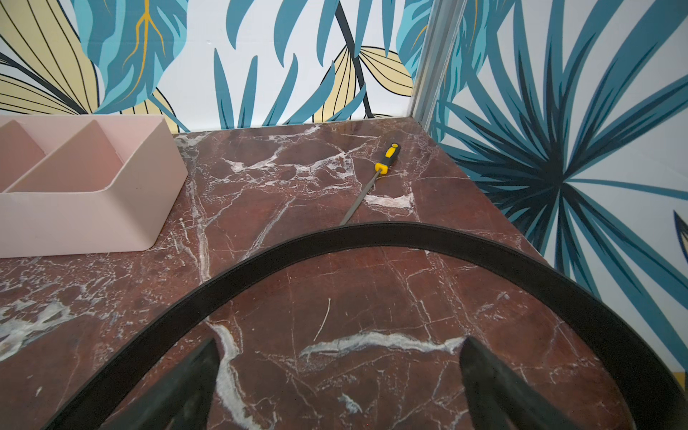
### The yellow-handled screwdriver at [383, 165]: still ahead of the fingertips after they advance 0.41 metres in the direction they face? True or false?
false

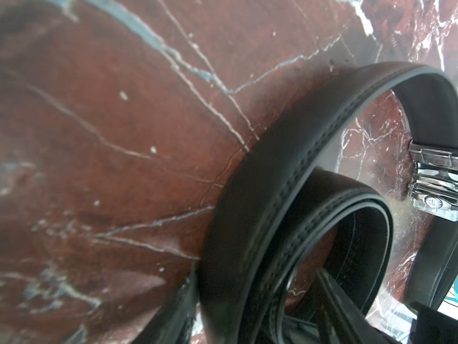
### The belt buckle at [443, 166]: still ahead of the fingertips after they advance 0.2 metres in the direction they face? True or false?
false

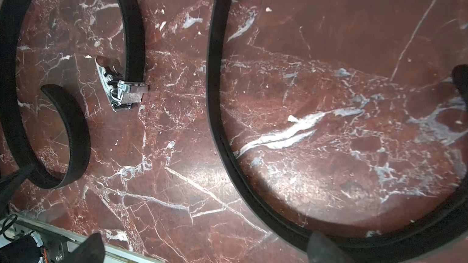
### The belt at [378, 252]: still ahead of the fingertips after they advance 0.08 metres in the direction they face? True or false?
false

